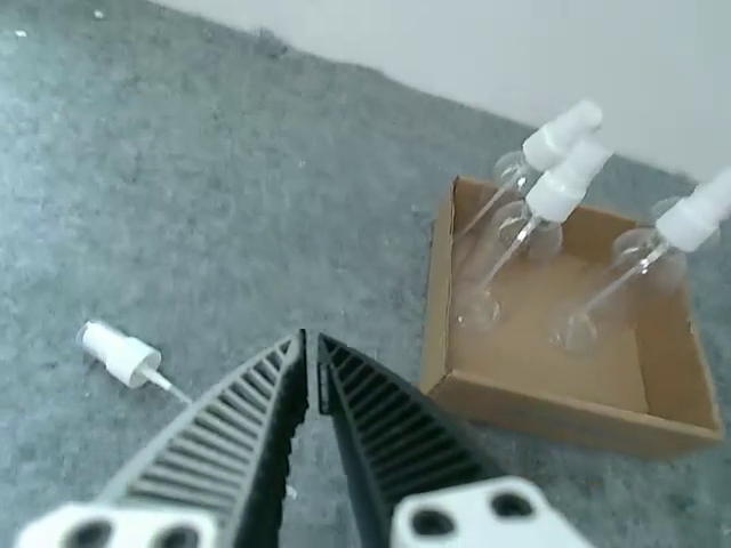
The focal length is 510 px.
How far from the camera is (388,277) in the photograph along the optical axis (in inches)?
14.63

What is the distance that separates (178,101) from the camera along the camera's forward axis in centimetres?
45.8

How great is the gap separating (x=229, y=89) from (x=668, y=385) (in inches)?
16.94

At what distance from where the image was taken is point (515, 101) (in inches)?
18.46

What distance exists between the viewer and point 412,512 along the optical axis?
74 millimetres

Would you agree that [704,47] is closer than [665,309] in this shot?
No

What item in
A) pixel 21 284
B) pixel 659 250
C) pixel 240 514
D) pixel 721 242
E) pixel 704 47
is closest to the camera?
pixel 240 514

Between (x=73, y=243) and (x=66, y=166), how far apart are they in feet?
0.262

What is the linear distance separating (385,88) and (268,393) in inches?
17.34

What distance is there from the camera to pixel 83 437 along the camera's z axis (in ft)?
0.895

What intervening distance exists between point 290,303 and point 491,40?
0.927ft

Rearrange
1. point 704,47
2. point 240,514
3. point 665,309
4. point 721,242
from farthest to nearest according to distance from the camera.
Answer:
point 721,242 → point 704,47 → point 665,309 → point 240,514

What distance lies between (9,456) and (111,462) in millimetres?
50

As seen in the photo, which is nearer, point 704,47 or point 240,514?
point 240,514

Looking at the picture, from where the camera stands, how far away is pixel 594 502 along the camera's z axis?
11.64 inches

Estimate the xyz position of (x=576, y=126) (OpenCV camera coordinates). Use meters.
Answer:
(0.111, -0.078, 0.270)

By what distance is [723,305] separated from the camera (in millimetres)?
413

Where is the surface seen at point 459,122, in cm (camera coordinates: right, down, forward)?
(9.2, -14.7, 49.9)

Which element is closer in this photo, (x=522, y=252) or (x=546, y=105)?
(x=522, y=252)

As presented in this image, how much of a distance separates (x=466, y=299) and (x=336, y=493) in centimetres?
15.9

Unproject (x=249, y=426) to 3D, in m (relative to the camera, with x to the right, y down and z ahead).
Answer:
(-0.021, 0.028, 0.095)

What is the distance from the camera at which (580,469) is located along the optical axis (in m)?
0.306

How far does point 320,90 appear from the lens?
0.503 m
